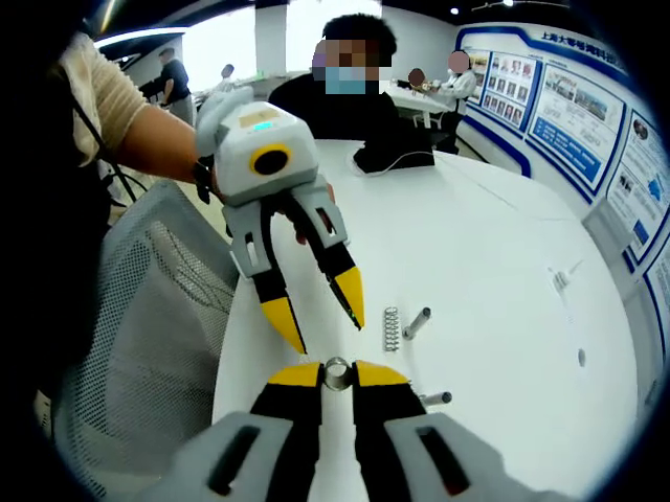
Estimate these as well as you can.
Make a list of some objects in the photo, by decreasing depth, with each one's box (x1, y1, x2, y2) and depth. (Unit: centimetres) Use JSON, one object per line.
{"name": "black bag", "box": [354, 120, 434, 173], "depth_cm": 46.5}
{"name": "metal spring", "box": [383, 306, 401, 351], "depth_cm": 24.1}

